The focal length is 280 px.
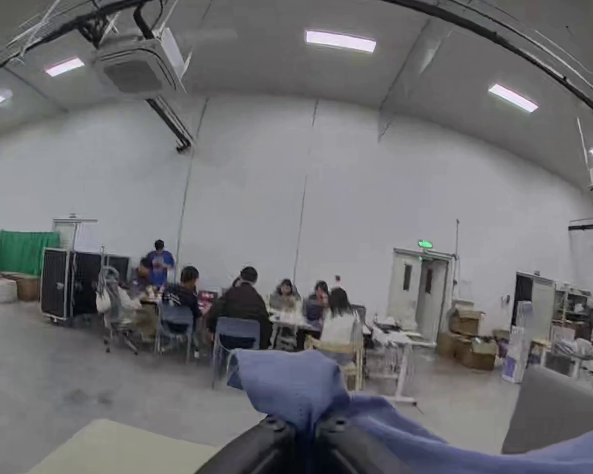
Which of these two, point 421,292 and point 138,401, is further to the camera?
point 421,292

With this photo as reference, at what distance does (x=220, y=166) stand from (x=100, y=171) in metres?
3.302

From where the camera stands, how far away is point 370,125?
6.228 meters

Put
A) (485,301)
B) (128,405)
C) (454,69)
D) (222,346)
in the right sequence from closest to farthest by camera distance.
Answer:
(128,405) → (222,346) → (454,69) → (485,301)

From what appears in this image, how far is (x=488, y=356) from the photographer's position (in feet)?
13.266

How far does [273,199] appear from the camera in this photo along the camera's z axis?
5.925 metres

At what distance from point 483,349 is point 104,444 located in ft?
18.277

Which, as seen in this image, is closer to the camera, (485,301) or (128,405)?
(128,405)

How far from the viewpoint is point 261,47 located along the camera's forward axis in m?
4.751

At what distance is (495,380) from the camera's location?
3392 mm

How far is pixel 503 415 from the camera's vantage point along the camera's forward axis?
83.52 inches

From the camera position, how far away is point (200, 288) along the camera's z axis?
5.638 meters

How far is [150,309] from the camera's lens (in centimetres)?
355.1

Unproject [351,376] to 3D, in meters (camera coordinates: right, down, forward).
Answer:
(0.577, 1.454, 2.642)

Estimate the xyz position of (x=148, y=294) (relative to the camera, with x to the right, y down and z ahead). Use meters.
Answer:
(-2.159, 0.761, 3.649)

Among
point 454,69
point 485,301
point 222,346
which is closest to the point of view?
point 222,346

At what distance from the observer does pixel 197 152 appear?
19.906 ft

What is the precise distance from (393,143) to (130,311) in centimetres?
620.9

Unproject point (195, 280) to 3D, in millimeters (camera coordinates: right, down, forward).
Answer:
(-1194, 480, 3130)

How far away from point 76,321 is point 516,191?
35.338 ft

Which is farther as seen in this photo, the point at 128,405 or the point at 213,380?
the point at 213,380

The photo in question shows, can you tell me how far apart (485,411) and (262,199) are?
542.0cm

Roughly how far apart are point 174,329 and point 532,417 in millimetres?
3346
